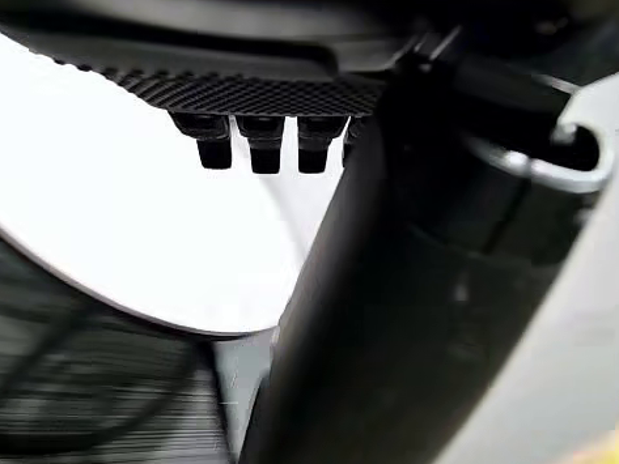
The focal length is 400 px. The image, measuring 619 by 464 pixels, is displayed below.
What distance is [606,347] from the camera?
1.819ft

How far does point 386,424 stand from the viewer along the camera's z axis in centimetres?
7.3

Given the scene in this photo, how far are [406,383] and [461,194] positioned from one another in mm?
35

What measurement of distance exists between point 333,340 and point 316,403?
0.62 inches

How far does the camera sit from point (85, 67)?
6.3 cm

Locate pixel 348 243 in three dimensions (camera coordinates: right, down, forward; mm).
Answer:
(6, 2, 62)

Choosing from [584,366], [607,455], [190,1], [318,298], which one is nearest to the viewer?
[190,1]

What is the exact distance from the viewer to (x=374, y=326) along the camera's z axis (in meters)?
0.063

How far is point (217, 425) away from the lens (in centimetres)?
93.0

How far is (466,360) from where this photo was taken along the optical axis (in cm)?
6.2

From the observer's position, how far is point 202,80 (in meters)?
0.066

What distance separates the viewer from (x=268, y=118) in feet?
0.385

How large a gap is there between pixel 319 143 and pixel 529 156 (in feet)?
0.318

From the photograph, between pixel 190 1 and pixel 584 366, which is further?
pixel 584 366

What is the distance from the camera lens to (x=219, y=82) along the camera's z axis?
6.7 cm

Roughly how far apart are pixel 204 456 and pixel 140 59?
3.191 ft

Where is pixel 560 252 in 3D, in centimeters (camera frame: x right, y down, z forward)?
(3.2, 0.3, 5.2)

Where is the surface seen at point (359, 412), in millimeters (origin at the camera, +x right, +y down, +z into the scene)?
(9, 32, 73)

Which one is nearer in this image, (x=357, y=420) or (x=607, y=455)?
(x=357, y=420)

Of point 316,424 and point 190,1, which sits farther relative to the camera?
point 316,424

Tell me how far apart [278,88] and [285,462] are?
0.078 m

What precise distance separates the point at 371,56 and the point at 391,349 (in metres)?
0.044

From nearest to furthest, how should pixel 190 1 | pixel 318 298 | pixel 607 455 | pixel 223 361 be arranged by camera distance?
pixel 190 1 → pixel 318 298 → pixel 607 455 → pixel 223 361
